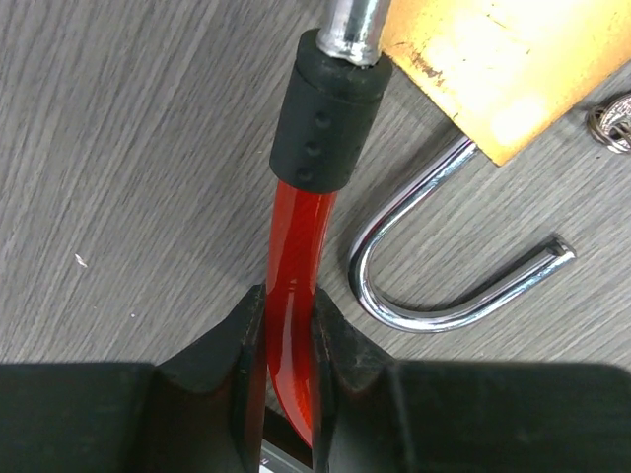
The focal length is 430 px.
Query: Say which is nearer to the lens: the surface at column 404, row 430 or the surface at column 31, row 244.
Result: The surface at column 404, row 430
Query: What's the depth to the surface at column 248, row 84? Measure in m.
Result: About 0.118 m
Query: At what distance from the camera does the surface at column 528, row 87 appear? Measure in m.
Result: About 0.100 m
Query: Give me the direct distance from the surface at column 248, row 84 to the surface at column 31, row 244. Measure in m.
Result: About 0.101 m
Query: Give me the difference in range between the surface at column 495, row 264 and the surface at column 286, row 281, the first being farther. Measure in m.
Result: About 0.034 m
